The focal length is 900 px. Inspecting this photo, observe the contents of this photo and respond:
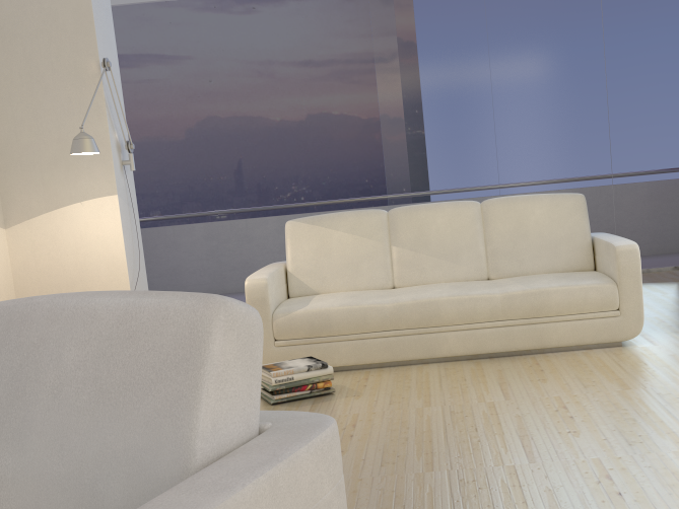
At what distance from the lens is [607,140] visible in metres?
7.80

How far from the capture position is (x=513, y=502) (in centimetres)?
271

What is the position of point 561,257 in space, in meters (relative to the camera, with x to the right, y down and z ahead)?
(1.33, 0.01, 5.33)

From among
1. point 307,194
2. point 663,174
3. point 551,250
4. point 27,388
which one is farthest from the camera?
point 307,194

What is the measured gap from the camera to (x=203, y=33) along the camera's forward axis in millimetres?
12905

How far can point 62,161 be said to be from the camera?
5.58 metres

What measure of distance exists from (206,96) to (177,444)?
38.7ft

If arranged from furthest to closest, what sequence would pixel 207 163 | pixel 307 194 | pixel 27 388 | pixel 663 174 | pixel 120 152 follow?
pixel 307 194 → pixel 207 163 → pixel 663 174 → pixel 120 152 → pixel 27 388

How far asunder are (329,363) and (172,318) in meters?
3.38

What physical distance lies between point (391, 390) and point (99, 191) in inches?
91.2

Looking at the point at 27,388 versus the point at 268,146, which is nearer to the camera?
the point at 27,388

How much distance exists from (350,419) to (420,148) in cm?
441

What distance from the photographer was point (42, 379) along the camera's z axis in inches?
66.4

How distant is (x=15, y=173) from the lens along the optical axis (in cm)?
561

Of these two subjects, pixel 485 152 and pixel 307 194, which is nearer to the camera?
pixel 485 152

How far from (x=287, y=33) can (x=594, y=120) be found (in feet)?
22.7

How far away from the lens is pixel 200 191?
1287cm

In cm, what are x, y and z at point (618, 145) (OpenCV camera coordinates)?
(245, -96, 779)

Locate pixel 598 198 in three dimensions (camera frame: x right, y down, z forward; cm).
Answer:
(229, -50, 785)

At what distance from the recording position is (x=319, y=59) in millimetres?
13995

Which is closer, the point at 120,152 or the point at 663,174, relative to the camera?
the point at 120,152

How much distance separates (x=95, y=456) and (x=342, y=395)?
2846 millimetres

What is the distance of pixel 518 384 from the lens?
4.21 metres
